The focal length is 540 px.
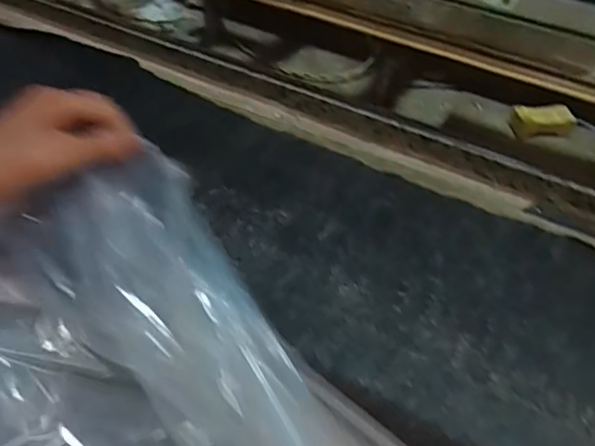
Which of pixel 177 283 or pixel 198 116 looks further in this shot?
pixel 198 116

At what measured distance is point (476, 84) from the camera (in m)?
0.54

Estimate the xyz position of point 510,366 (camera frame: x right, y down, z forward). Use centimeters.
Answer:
(13.6, 9.1, 34.4)

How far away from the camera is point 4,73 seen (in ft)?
1.87

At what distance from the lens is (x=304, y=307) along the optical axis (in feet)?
1.22

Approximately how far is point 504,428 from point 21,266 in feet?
1.13

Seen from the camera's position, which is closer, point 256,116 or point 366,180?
point 366,180

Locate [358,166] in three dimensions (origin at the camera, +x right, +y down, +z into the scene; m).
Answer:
(0.052, -0.049, 0.465)

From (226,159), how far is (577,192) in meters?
0.28

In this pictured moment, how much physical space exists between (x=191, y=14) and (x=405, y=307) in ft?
1.39

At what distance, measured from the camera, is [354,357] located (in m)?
0.34

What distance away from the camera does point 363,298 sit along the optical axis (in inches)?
14.82

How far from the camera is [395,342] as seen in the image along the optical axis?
0.35m

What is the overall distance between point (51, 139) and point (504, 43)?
0.34 m

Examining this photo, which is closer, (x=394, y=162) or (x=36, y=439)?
(x=36, y=439)

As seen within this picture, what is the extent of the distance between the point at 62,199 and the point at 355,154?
0.793 feet

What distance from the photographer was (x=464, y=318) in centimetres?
36.6

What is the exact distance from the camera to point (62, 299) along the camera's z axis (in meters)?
0.40

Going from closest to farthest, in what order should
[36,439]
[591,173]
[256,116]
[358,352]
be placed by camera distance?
[358,352], [36,439], [591,173], [256,116]

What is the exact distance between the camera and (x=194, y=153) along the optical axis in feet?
1.43

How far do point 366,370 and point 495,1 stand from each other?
0.42 m

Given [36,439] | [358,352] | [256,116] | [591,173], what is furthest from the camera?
[256,116]

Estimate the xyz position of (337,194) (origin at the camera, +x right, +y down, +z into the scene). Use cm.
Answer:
(3.2, -2.3, 43.5)
